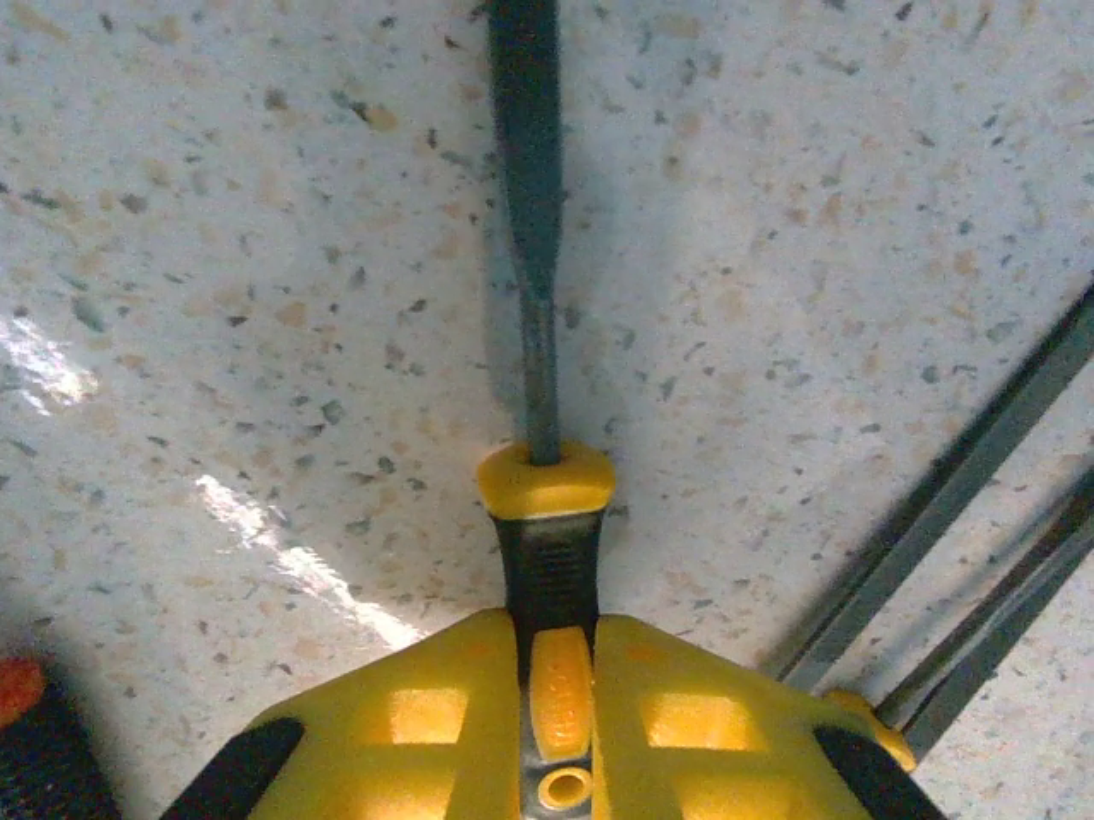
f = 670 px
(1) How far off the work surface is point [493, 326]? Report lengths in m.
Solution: Relative to the work surface, the height of point [493, 326] is 0.000 meters.
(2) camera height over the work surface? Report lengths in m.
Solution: The lens's height over the work surface is 0.080 meters.
